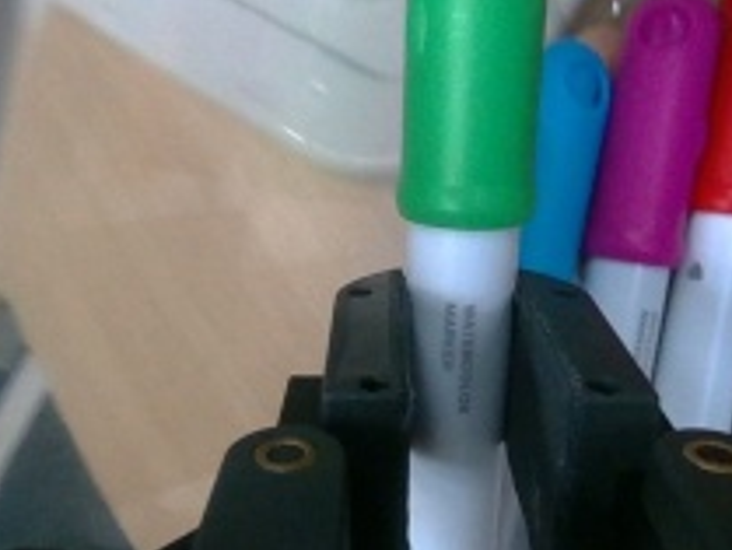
> the camera and the point at (x=250, y=40) less than 30 centimeters apart?
A: No B: Yes
B
> Which of these is closer to the viewer: the point at (x=380, y=509) or the point at (x=316, y=236)?
A: the point at (x=380, y=509) B: the point at (x=316, y=236)
A
> What's the z-distance of the point at (x=85, y=530) from the camera?
A: 11 centimeters B: 21 centimeters C: 6 centimeters
B
> Need depth of the point at (x=488, y=306) from the camera.
A: 14 centimeters B: 10 centimeters C: 19 centimeters
B
> quick check: the point at (x=572, y=544) or the point at (x=26, y=222) closer to cam?
A: the point at (x=572, y=544) B: the point at (x=26, y=222)
A
